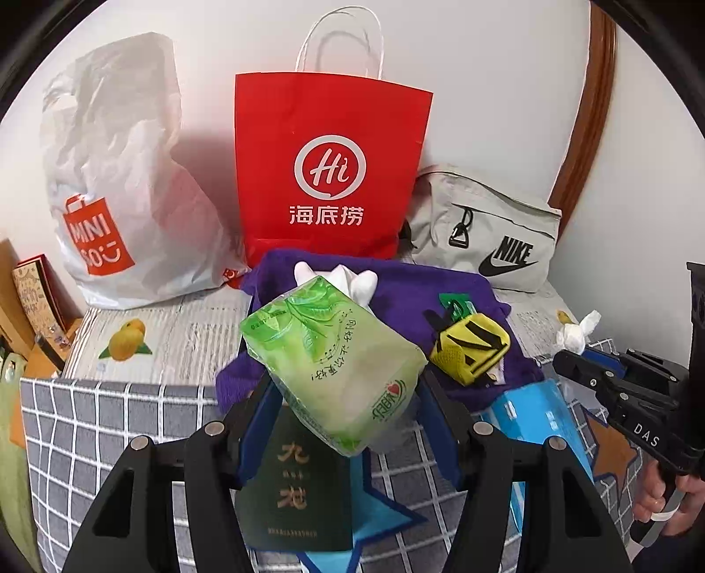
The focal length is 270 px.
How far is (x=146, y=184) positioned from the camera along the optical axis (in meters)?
0.183

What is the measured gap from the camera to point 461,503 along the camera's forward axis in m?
0.194

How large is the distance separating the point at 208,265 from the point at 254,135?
171 mm

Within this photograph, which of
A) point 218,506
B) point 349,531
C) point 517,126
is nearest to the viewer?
point 218,506

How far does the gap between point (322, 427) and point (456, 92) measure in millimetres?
525

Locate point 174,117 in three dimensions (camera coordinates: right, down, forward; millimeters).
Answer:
(-178, -193, 184)

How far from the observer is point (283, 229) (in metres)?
0.346

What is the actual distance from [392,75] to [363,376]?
44.7 centimetres

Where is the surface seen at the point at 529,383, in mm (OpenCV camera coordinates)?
(220, 94, 266)

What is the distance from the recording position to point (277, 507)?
13.5 centimetres

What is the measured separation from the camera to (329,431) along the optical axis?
9.2 cm

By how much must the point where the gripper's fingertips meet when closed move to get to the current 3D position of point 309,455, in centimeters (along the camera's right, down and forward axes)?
(-2.6, 6.8, 3.4)

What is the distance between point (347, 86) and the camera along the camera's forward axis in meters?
0.224

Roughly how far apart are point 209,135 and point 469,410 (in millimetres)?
517

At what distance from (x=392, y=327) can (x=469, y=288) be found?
0.158 meters

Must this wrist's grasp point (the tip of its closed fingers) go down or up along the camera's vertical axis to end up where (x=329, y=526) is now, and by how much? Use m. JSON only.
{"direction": "down", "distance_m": 0.107}

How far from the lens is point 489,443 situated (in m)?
0.067

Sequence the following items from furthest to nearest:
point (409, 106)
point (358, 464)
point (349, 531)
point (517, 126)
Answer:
1. point (517, 126)
2. point (409, 106)
3. point (358, 464)
4. point (349, 531)

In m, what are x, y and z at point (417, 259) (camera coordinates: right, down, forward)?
(0.116, -0.077, 0.436)

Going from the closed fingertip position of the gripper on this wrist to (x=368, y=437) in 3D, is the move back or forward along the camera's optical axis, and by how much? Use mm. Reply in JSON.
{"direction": "back", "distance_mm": 36}

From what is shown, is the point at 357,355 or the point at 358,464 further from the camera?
the point at 358,464

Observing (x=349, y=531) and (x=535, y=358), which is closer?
(x=349, y=531)

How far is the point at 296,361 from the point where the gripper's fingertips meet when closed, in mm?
34

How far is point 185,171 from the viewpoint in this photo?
0.244 m

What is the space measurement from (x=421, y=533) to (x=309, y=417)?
19.3 cm

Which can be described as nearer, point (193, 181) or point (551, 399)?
point (551, 399)

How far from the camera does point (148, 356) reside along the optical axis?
9.87 inches
